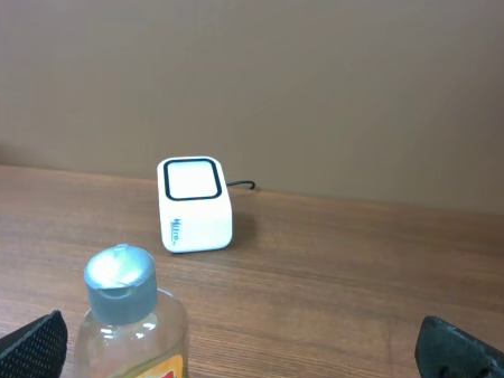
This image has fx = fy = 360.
How far apart, point to point, are the white barcode scanner at pixel (194, 200) and the bottle at pixel (131, 341)?
A: 11.9 inches
B: 5.7 inches
C: 2.7 inches
D: 24.9 inches
Answer: A
how wide the white barcode scanner is?
A: 5.1 inches
B: 3.5 inches
Answer: B
Please report the distance between the lens and the bottle.
A: 13.8 inches
B: 6.6 inches
C: 9.6 inches
Answer: B
